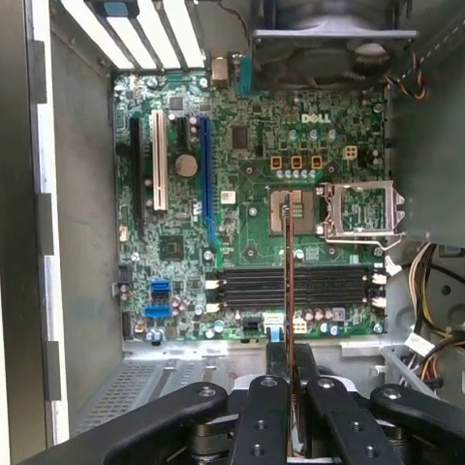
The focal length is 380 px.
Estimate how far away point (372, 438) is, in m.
0.08
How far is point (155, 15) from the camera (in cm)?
24.6
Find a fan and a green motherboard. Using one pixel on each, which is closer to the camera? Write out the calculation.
Fan: pixel (321, 47), depth ≈ 22.9 cm
Green motherboard: pixel (210, 155), depth ≈ 34.2 cm
Comparison: 22.9 < 34.2
Answer: fan
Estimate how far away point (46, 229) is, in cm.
19.5
